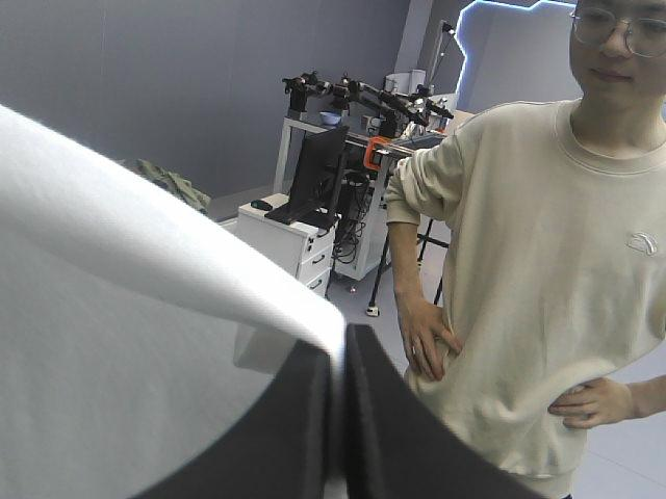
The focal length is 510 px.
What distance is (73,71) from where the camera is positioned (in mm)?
2096

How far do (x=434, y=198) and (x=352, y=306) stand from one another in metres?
1.940

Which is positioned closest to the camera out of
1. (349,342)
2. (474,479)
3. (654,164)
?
(474,479)

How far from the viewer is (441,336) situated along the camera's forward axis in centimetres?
89.6

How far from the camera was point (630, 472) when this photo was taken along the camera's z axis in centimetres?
195.2

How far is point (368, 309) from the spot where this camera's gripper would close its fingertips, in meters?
2.698

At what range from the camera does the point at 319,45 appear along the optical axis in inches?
136.62

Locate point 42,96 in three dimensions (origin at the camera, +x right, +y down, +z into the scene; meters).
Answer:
(-1.129, -0.505, 2.024)

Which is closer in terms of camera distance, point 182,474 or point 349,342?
point 182,474

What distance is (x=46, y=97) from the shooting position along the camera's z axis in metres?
2.041

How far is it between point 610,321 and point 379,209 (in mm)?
2120

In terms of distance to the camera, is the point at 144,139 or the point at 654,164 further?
the point at 144,139

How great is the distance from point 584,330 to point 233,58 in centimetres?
250.5

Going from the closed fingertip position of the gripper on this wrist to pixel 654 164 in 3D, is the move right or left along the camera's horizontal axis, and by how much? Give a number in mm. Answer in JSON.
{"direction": "right", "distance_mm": 421}

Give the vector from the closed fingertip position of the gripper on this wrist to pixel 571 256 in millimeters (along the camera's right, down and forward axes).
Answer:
(340, 12, 613)

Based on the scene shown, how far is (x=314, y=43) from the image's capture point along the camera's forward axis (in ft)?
11.168

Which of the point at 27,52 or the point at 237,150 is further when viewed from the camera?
the point at 237,150

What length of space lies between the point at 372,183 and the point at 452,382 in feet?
6.542

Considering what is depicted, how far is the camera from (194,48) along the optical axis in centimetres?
257.5

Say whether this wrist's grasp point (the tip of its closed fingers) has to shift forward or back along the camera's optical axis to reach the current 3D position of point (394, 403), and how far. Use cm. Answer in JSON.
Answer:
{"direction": "back", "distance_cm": 3.8}

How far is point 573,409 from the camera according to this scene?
81.2 cm

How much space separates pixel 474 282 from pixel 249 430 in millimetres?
811

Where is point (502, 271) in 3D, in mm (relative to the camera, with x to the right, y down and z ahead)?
(263, 72, 797)

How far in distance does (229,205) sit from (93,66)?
4.191 ft

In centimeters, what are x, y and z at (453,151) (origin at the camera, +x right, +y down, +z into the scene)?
(20.4, -12.5, 86.5)

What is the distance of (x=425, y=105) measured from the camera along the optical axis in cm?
260.1

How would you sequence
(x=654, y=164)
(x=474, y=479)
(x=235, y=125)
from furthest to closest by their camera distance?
(x=235, y=125) > (x=654, y=164) > (x=474, y=479)
